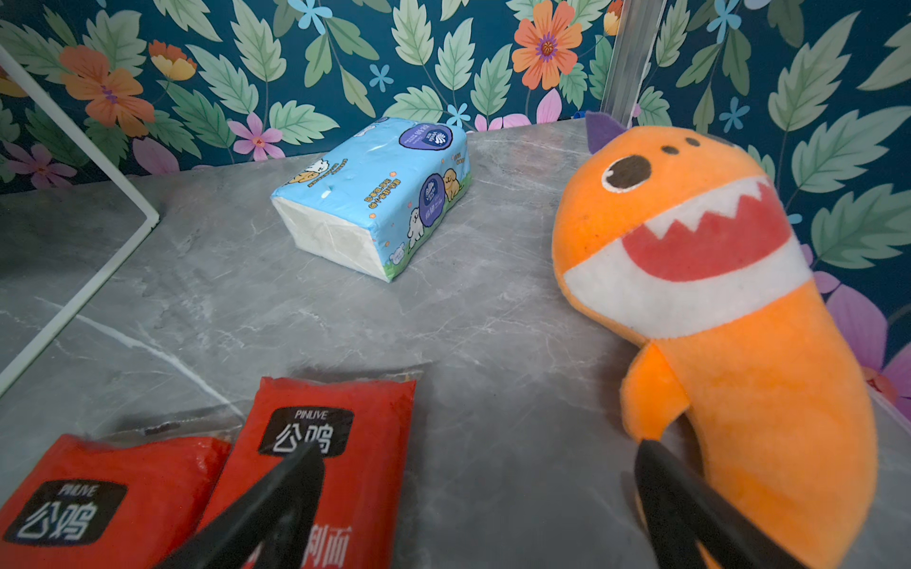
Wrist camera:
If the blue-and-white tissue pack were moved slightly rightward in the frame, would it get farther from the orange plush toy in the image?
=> no
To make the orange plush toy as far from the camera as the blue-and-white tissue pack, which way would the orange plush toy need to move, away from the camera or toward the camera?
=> away from the camera
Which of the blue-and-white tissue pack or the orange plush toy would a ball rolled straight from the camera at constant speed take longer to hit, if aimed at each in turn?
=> the blue-and-white tissue pack
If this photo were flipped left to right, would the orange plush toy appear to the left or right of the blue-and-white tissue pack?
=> left
